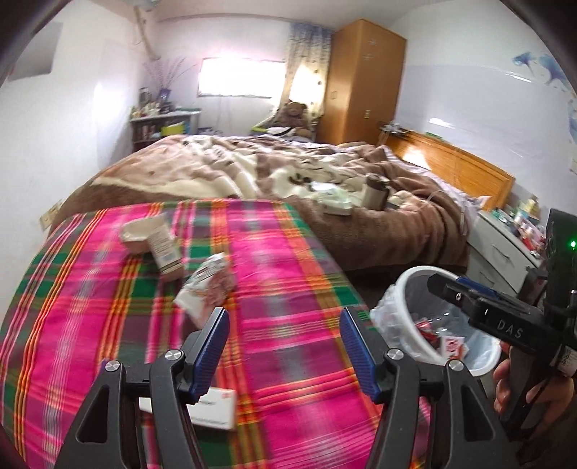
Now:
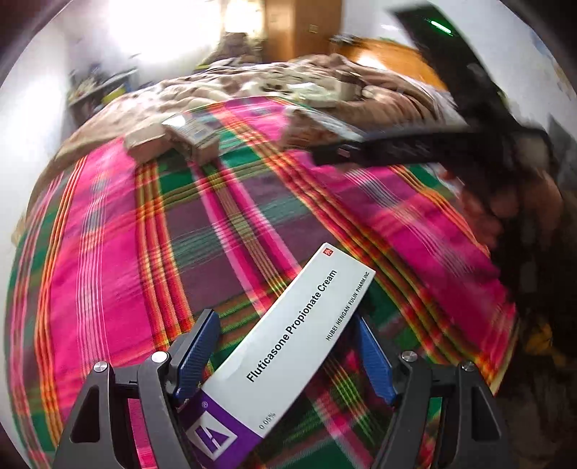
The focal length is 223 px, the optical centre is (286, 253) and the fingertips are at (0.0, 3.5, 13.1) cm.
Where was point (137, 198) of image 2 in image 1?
[116, 290]
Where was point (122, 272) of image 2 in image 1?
[87, 345]
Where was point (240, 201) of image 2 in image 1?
[173, 334]
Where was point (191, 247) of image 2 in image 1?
[128, 354]
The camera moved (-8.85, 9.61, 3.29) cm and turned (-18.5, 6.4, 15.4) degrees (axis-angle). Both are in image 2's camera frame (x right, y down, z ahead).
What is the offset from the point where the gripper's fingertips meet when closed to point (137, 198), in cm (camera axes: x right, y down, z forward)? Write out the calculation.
Match in image 1: (116, 290)
Lens distortion: too large to triangulate
Estimated depth: about 18.6 cm
Right of the camera: about -15.2 cm
Down from the camera: about -5.6 cm
Offset = (right, down, depth) - fingertips = (-15.2, -5.6, 18.6) - (0.0, 3.5, 13.1) = (-15.2, -9.1, 5.5) cm
Between the fingers? no
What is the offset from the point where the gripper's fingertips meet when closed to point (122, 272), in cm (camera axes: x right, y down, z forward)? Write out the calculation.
Match in image 1: (87, 345)
Lens distortion: too large to triangulate
Estimated depth: about 13.5 cm
Right of the camera: about -12.5 cm
Down from the camera: about 1.5 cm
Offset = (right, down, depth) - fingertips = (-12.5, 1.5, 13.5) - (0.0, 3.5, 13.1) = (-12.5, -2.0, 0.4) cm
Between the fingers? no
